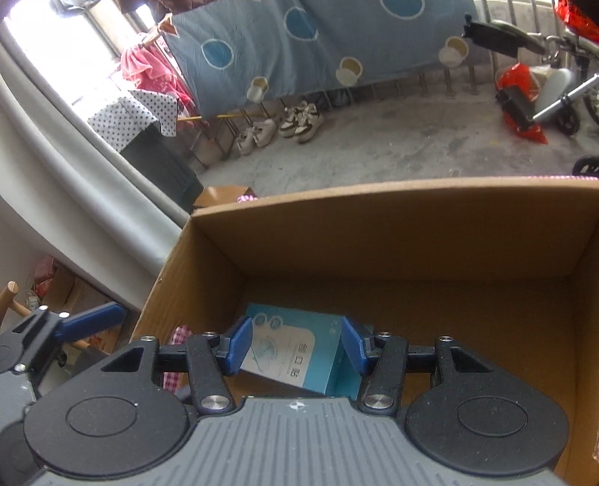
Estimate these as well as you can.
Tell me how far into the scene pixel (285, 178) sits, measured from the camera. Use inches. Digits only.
48.0

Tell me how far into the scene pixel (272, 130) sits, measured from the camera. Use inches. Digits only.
59.3

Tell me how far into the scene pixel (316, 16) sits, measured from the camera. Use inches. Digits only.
37.3

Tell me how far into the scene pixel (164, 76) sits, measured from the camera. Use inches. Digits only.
52.8

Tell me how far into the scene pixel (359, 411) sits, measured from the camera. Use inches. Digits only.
2.4

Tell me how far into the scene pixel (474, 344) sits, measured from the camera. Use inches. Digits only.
7.1

